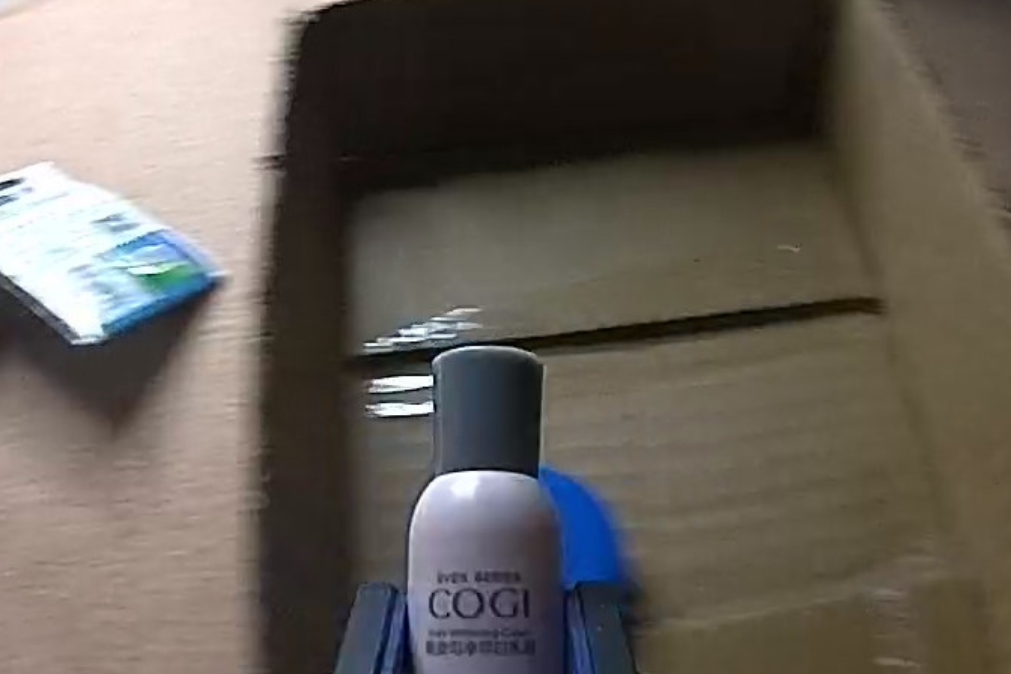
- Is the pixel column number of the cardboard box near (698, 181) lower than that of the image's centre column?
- No.
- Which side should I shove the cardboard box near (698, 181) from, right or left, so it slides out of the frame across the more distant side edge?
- Right.
